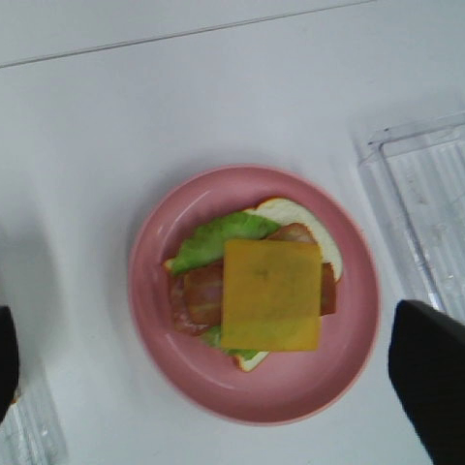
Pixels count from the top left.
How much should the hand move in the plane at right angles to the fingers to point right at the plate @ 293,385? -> right 0.076 m, then down 0.199 m
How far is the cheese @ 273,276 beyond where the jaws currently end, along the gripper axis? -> roughly 0.236 m
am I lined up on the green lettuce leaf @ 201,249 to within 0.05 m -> no
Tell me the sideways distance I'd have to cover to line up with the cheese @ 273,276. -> right 0.059 m
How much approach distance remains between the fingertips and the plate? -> roughly 0.213 m
